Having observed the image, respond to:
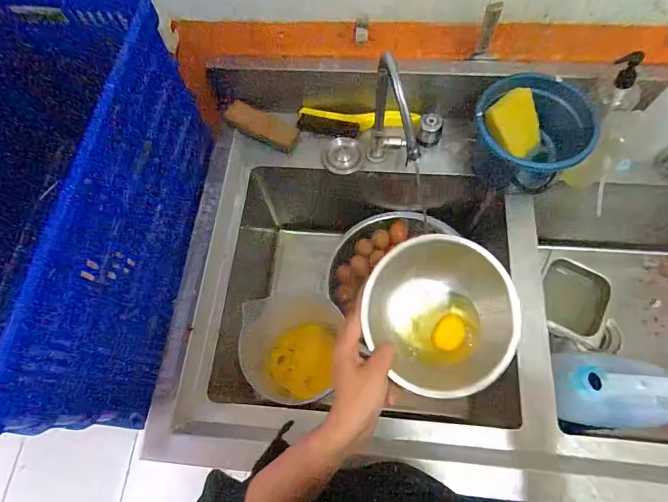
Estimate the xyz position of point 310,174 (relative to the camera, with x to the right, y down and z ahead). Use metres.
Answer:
(-0.052, -0.171, 0.878)

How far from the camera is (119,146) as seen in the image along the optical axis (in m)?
0.54

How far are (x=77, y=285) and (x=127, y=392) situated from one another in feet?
0.69

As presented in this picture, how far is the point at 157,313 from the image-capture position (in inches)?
25.41

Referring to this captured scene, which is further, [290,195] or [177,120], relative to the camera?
[290,195]

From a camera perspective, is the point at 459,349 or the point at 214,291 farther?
the point at 214,291

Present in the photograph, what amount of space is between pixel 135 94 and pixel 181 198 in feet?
0.61

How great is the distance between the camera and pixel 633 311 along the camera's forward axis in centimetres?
98.8

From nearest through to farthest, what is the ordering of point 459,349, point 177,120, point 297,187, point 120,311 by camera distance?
1. point 459,349
2. point 120,311
3. point 177,120
4. point 297,187

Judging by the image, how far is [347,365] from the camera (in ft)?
1.34

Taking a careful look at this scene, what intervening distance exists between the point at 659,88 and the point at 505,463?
654mm

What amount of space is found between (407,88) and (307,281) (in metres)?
0.52

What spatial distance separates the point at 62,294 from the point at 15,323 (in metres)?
0.07

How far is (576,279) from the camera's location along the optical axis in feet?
3.09

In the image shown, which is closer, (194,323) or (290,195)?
(194,323)

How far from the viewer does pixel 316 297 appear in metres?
1.04

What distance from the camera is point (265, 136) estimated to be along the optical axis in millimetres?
823

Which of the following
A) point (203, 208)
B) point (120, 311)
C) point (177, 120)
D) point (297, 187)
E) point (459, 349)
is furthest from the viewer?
point (297, 187)

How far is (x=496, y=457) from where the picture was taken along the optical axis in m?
0.60

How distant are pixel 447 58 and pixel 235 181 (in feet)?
1.51

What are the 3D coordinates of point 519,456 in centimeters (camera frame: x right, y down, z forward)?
(27.8, 30.7, 59.1)

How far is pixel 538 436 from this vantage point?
59.5 centimetres

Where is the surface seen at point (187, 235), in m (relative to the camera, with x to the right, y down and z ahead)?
(-0.266, -0.027, 0.716)
